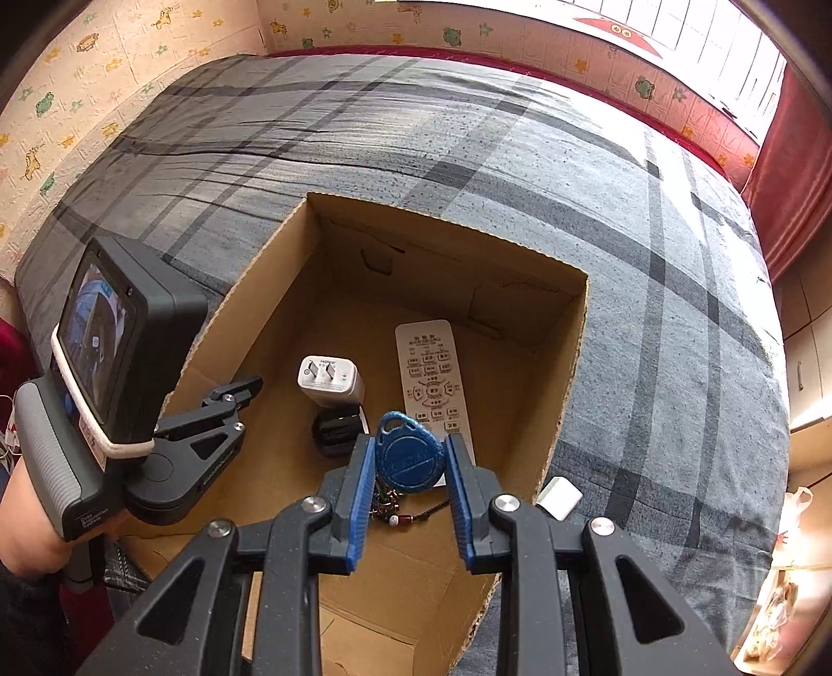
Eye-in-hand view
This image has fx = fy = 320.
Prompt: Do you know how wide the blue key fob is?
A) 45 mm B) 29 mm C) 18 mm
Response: B

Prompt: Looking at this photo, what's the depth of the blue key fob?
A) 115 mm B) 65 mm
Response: A

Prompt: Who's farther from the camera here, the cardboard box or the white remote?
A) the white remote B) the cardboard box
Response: B

